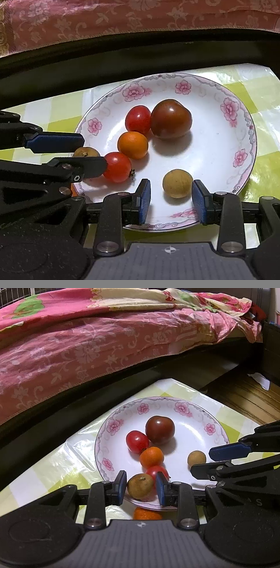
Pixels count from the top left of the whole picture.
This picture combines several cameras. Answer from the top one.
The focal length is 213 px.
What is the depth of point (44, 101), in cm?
29.4
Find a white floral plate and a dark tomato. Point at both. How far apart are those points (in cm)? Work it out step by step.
White floral plate: pixel (245, 126), depth ≈ 19.4 cm
Dark tomato: pixel (171, 118), depth ≈ 19.9 cm
Offset in the image plane ≈ 7.1 cm
Depth offset = 19.9 - 19.4 = 0.5 cm
Straight-line distance = sqrt(offset in the image plane^2 + depth offset^2) = sqrt(7.1^2 + 0.5^2) = 7.1 cm
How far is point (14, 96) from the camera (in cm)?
31.0
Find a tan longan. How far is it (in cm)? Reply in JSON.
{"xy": [177, 183], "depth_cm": 15.9}
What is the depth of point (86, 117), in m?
0.222
